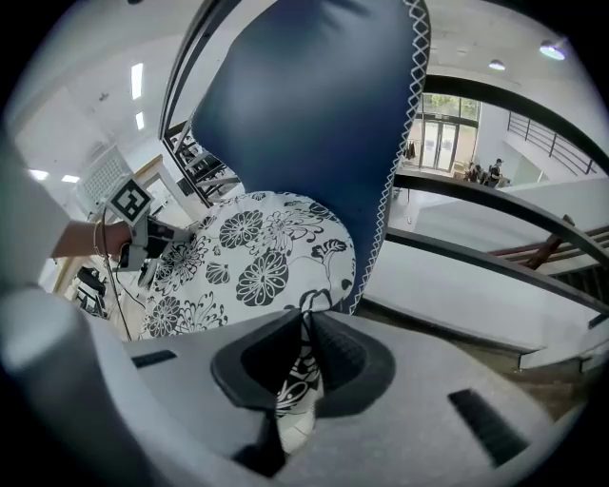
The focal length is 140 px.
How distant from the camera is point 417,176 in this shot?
0.196 m

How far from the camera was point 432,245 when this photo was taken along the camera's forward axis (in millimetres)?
286

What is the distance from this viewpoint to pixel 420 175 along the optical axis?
0.194 m
